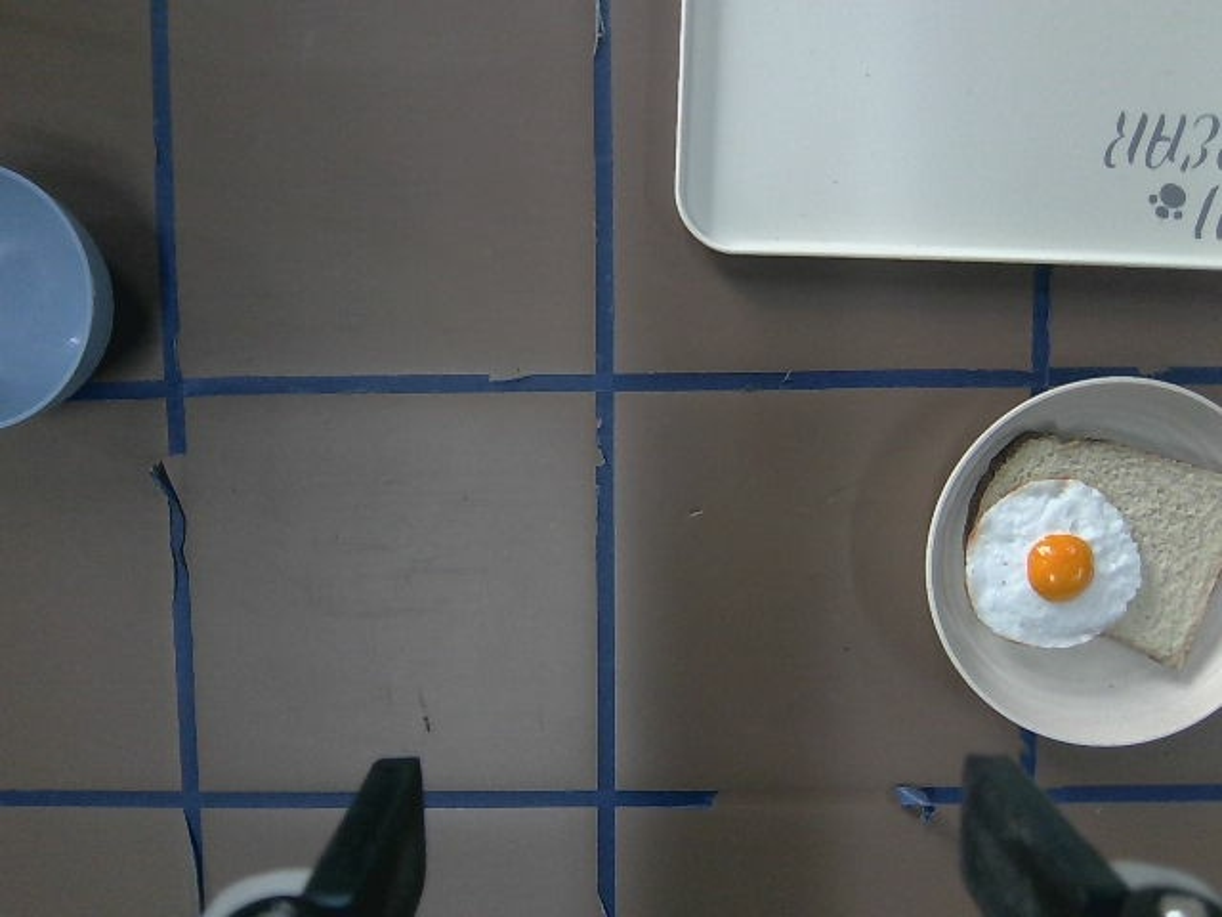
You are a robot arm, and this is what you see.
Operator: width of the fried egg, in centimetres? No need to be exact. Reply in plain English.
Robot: The breadth of the fried egg is about 9 cm.
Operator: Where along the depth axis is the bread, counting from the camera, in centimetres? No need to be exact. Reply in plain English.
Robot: The bread has a depth from the camera of 48 cm.
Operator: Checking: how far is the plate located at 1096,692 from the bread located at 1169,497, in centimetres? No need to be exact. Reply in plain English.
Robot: A straight line from the plate located at 1096,692 to the bread located at 1169,497 would be 12 cm long.
